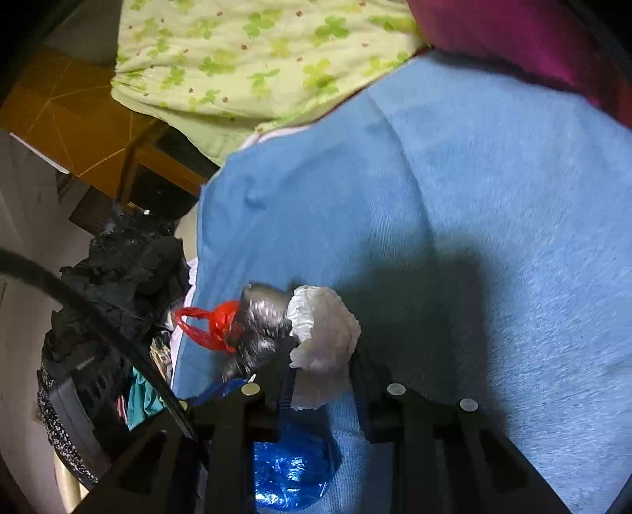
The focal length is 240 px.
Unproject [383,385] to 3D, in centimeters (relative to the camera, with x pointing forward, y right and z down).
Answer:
(8.1, 2.3, 4.0)

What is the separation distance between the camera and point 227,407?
0.221 ft

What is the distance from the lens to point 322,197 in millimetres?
273

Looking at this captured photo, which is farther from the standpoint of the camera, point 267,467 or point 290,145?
point 290,145

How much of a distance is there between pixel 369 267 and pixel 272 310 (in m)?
0.076

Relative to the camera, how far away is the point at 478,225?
0.402 feet

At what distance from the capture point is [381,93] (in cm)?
30.4

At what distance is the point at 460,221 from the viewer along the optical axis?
0.436 ft

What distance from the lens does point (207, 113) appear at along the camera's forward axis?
1.899 ft

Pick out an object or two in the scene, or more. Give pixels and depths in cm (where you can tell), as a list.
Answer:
- blue bag (292, 471): 10.9 cm
- black cable (99, 324)
- black bag (261, 320): 16.9 cm
- red bag (213, 324): 26.0 cm
- white bag (324, 328): 11.0 cm

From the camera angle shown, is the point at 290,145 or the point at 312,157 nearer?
the point at 312,157

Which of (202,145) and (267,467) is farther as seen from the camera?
(202,145)

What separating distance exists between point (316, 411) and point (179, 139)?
107.9cm

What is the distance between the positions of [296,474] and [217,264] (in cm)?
44.3

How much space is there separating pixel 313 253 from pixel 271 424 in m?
0.186

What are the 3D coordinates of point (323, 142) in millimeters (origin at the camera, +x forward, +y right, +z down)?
(351, 5, -220)

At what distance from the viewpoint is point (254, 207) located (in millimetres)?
443

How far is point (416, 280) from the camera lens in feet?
0.466
